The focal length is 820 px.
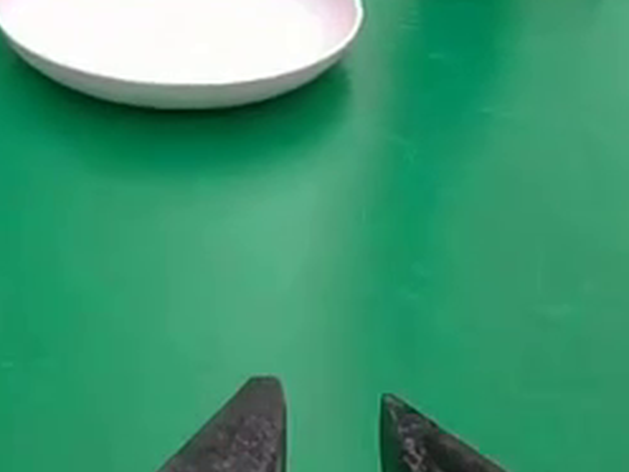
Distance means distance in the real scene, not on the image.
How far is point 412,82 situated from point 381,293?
158mm

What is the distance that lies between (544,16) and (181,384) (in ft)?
1.124

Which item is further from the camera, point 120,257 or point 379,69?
point 379,69

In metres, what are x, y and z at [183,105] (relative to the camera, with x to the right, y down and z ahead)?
(-0.060, -0.059, 0.373)

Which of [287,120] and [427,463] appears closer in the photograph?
[427,463]

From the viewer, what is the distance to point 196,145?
1.209 feet

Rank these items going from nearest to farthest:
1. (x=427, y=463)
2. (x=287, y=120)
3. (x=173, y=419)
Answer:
1. (x=427, y=463)
2. (x=173, y=419)
3. (x=287, y=120)

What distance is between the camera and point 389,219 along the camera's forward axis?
0.343 metres

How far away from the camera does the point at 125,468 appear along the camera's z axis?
239 millimetres

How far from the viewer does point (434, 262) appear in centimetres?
32.6

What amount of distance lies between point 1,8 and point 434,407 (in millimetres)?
288

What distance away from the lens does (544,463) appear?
0.855 feet

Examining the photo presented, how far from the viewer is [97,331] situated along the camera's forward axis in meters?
0.279

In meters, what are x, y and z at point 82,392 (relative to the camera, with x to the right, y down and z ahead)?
(-0.075, 0.050, 0.258)

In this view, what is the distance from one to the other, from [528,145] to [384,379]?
166 millimetres

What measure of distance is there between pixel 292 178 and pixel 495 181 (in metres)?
0.090

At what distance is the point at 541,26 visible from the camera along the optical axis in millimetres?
491

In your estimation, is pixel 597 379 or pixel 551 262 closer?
pixel 597 379

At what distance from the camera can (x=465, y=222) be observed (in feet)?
1.139

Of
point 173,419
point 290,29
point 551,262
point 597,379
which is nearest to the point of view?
point 173,419

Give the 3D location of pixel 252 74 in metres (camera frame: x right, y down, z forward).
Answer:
(-0.029, -0.072, 0.373)

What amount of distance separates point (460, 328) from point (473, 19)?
24.9 centimetres

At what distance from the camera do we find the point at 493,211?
355 millimetres
